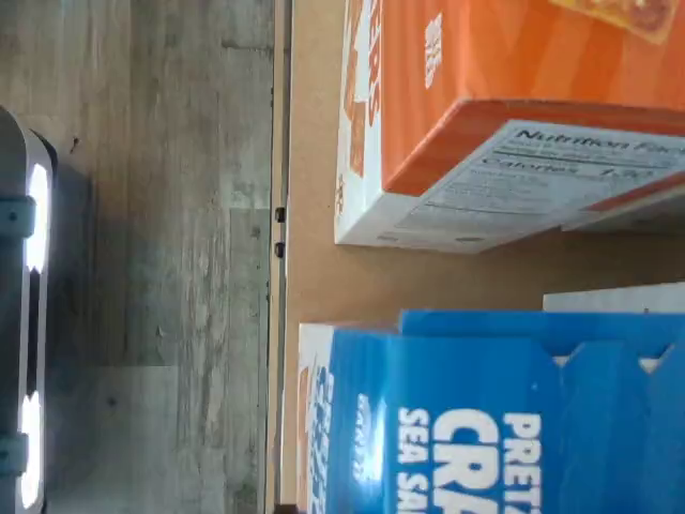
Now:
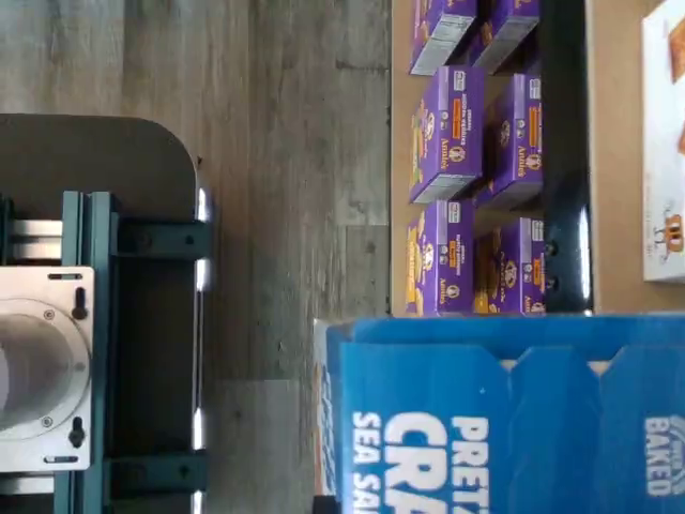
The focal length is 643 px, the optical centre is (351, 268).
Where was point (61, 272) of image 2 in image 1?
out of view
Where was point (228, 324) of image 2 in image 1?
[104, 309]
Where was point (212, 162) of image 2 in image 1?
[89, 142]
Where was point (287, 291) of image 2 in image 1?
[167, 275]
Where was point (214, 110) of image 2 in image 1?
[92, 88]
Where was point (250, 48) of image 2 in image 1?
[132, 25]
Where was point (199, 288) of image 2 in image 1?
[35, 267]
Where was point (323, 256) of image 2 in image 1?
[206, 240]
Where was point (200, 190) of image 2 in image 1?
[36, 166]
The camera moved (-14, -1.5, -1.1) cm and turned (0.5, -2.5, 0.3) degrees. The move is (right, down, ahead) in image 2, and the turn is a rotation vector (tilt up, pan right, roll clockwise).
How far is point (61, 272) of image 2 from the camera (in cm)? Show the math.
Same point in image 1: out of view, so can't triangulate
Estimated depth: about 60.9 cm
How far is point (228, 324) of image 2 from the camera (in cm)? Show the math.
Same point in image 1: (104, 309)
Lens distortion: small
Without the rotation = (104, 309) rotated by (-0.5, 2.5, -0.3) degrees = (136, 315)
Parallax in x = 136 - 228 = -92 px
Pixels from centre = 136 - 351 = -215 px
Depth = (focal length * move right - pixels from centre * move ahead) / parallax = (643 * (-14) - (-215) * (-1.1)) / (-92) = (-9002 - 236.5) / (-92) = -9238.5 / (-92) = 100.4 cm
